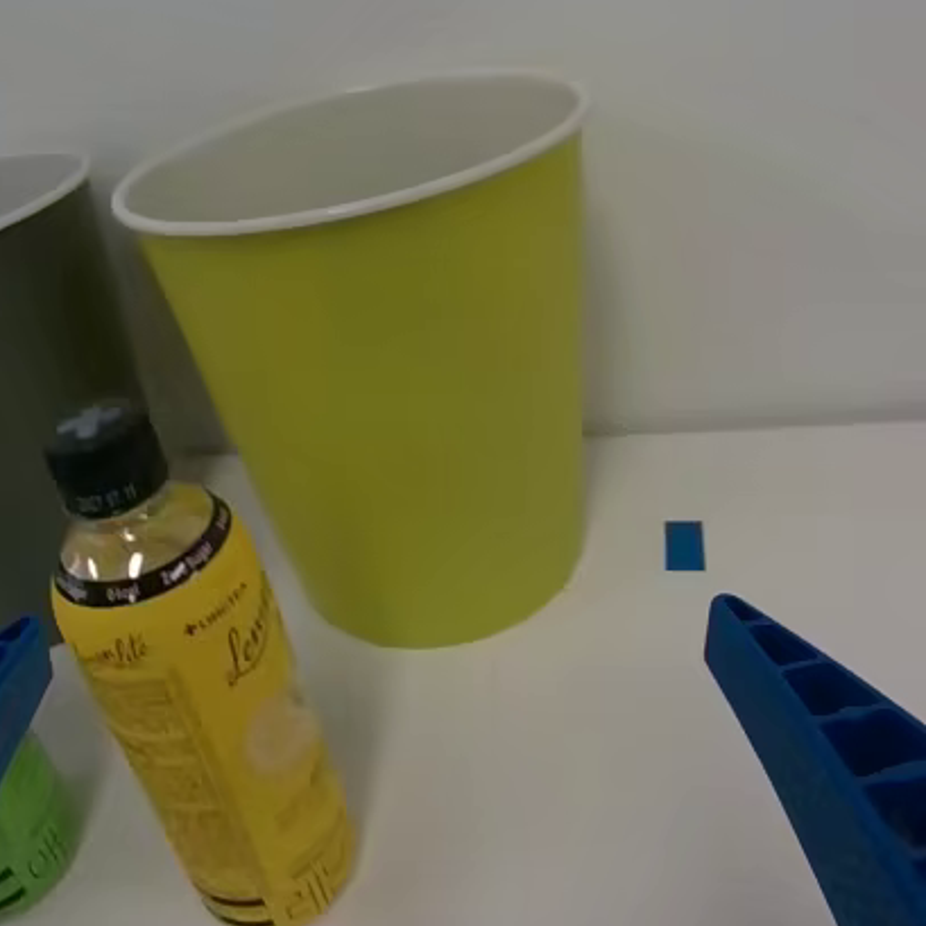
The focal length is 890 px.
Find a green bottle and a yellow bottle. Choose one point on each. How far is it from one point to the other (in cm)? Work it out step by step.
Green bottle: at (16, 838), depth: about 33.8 cm
Yellow bottle: at (204, 689), depth: about 26.1 cm
Gap across the image: about 12.3 cm
Depth gap = 33.8 - 26.1 = 7.7 cm
Distance = sqrt(gap across the image^2 + depth gap^2) = sqrt(12.3^2 + 7.7^2) = 14.5 cm
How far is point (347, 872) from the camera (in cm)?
33.2
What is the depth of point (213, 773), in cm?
27.5
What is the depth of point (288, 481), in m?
0.390
